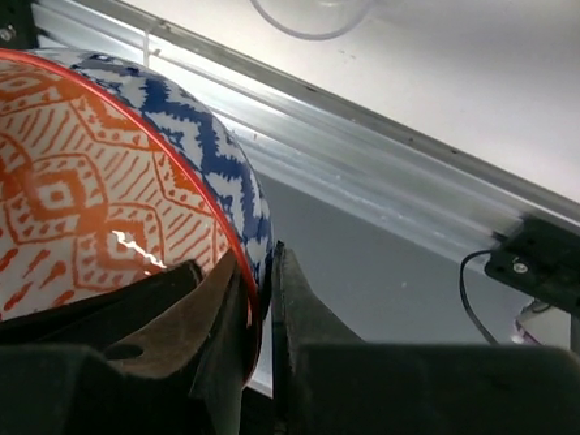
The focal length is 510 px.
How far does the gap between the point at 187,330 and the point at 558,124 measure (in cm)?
29.1

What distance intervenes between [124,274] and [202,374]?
0.133m

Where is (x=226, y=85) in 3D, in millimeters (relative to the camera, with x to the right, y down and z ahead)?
(-48, -99, 376)

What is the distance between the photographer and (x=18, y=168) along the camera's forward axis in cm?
17.6

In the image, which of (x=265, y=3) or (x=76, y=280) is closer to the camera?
(x=76, y=280)

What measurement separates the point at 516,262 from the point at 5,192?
0.351 m

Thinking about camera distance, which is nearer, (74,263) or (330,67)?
(74,263)

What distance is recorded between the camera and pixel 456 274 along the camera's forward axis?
0.433 meters

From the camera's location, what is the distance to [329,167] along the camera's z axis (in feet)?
1.310

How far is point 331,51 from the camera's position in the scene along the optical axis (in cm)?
32.5

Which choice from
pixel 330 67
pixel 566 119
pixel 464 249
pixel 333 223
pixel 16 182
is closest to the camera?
pixel 16 182

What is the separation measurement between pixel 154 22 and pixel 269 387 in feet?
1.863

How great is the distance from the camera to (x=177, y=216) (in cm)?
18.7

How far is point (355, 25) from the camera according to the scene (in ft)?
0.977

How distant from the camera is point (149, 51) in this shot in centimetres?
37.9

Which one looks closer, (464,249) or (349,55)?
(349,55)

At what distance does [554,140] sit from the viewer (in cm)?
31.3

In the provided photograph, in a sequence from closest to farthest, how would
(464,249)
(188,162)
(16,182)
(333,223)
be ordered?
1. (188,162)
2. (16,182)
3. (464,249)
4. (333,223)

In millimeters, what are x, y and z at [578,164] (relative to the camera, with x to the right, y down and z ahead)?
(179, -33, 320)

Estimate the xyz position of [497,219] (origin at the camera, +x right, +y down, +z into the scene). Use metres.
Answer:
(0.151, 0.001, 0.375)

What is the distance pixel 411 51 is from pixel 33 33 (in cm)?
30.6

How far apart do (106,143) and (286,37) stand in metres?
0.188

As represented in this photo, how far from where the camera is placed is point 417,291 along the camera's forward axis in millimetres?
469
